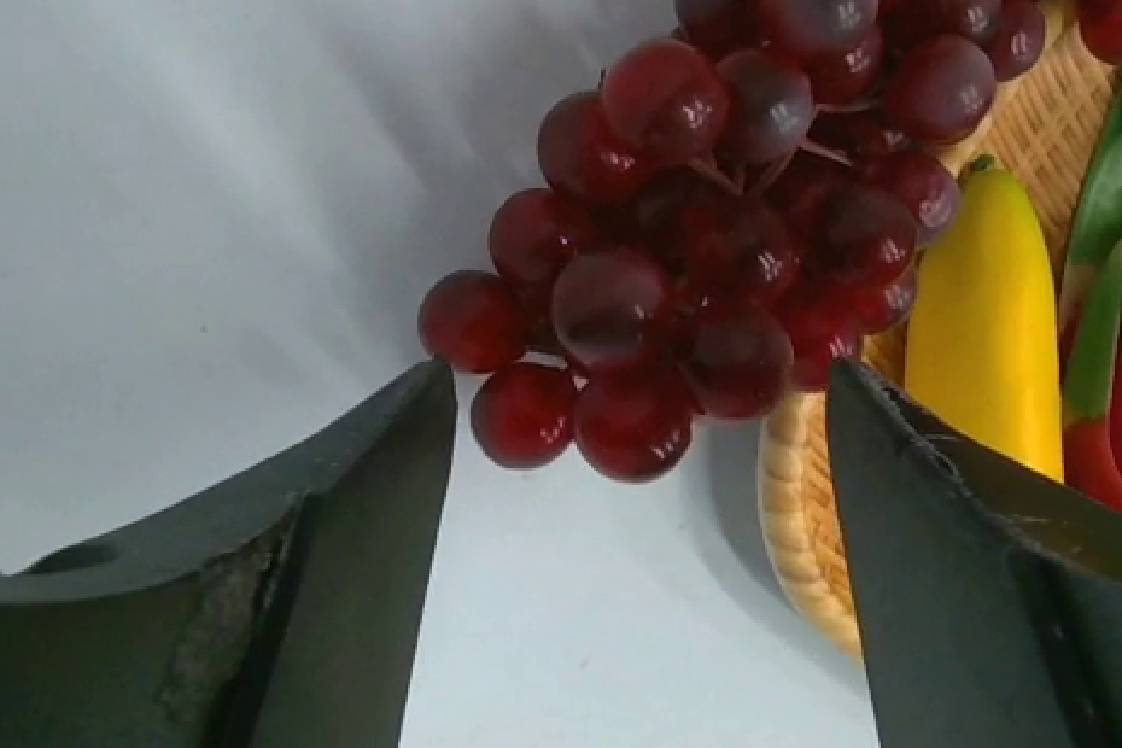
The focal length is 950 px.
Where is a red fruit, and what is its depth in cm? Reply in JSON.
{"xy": [476, 324], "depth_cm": 17.3}
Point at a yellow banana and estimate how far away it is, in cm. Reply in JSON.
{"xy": [980, 367], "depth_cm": 21.4}
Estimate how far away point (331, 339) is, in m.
0.18
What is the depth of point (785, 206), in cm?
17.6
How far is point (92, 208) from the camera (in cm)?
16.3
